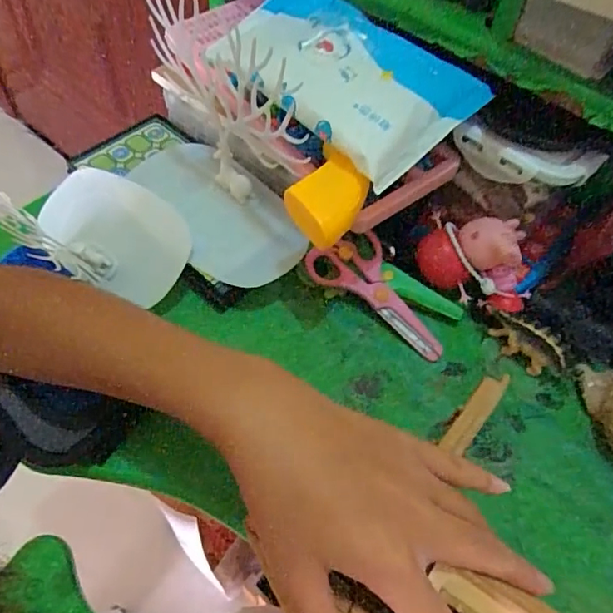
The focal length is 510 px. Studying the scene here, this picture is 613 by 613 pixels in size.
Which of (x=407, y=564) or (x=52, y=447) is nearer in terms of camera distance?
(x=407, y=564)

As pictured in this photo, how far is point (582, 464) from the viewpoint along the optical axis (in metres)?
0.35

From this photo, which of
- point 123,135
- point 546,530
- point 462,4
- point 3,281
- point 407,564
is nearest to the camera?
point 407,564

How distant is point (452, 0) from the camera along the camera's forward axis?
1.202 ft

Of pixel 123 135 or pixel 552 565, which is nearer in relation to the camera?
pixel 552 565

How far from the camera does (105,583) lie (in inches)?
33.04

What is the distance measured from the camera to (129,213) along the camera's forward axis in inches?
16.00

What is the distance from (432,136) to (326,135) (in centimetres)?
6.8

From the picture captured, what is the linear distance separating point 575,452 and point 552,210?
0.17m

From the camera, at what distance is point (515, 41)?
335mm

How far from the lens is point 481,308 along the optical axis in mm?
393

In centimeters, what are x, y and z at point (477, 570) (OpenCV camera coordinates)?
(7.4, 11.5, 22.4)

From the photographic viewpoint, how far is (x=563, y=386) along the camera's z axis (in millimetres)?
376

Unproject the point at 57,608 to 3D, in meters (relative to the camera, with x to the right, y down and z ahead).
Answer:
(-0.246, 0.298, 0.493)

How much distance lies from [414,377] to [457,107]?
7.31 inches

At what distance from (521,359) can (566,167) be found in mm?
136

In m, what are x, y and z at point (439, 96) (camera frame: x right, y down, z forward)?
(0.087, -0.137, 0.344)

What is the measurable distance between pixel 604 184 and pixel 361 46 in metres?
0.19

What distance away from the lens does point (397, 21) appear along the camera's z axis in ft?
1.24

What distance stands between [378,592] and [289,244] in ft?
0.87

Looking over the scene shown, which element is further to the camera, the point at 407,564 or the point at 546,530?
the point at 546,530

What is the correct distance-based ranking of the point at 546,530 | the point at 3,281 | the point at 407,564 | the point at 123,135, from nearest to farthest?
the point at 407,564
the point at 3,281
the point at 546,530
the point at 123,135

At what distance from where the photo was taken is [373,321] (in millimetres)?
393
